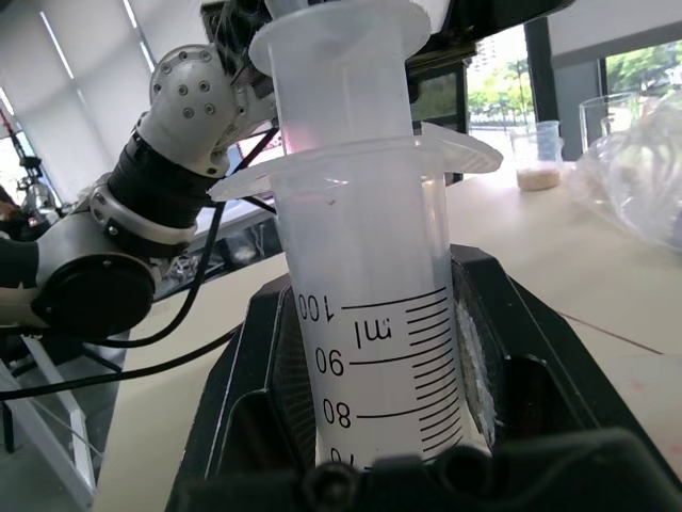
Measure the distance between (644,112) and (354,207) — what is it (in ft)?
1.376

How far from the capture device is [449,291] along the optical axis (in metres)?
0.080

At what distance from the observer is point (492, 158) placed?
0.279ft

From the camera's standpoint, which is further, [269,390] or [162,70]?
[162,70]

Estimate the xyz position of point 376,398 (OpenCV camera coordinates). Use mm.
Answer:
(7, 26, 77)

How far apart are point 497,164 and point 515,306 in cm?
3.4

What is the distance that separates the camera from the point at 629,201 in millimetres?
409

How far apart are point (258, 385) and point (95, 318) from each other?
0.767ft

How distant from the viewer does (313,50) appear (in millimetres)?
76

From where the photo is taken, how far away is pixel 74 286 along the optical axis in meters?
0.234

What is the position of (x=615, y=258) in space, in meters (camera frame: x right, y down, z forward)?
(0.287, 0.003, 0.430)

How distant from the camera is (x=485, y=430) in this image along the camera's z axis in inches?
2.82

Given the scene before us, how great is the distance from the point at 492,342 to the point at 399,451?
0.101 ft

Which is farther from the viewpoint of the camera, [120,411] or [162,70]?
[120,411]

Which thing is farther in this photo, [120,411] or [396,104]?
[120,411]

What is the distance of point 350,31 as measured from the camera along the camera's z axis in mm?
74

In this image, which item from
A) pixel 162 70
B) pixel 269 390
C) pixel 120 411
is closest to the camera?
pixel 269 390

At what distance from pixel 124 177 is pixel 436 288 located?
0.717 ft

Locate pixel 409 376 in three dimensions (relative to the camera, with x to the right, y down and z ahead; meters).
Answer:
(0.013, 0.022, 0.076)

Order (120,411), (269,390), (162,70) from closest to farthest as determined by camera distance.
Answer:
1. (269,390)
2. (162,70)
3. (120,411)

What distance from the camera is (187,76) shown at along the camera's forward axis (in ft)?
0.702

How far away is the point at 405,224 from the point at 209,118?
0.183 meters

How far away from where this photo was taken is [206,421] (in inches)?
2.33
